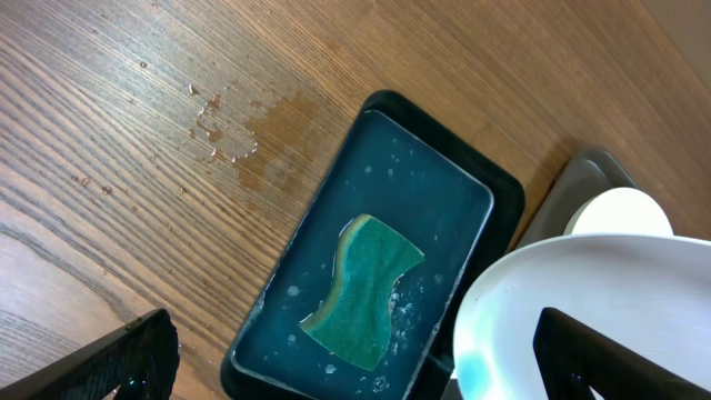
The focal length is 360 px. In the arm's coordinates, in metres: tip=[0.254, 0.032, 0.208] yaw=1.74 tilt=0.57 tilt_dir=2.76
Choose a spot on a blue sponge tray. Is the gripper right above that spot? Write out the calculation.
Blue sponge tray: pixel (422, 189)
Spot straight below the gripper: (270, 246)
Gap right in the picture ≈ 0.142 m
Gap up in the picture ≈ 0.052 m
Picture right, in the arm's axes = (cos(yaw), sin(yaw)) = (cos(1.74), sin(1.74)) = (-0.168, 0.986)
Picture up, in the arm's axes = (-sin(yaw), cos(yaw)) = (-0.986, -0.168)
Move = gap right · picture right + gap up · picture up = 0.142 · (-0.168, 0.986) + 0.052 · (-0.986, -0.168) = (-0.075, 0.131) m
Goal = tip + move = (0.254, 0.032) + (-0.075, 0.131) = (0.179, 0.163) m
Length of the move = √((-0.075)² + 0.131²) = 0.151 m
Lined up (within 0.02 m)? 0.151 ≥ 0.02, so no
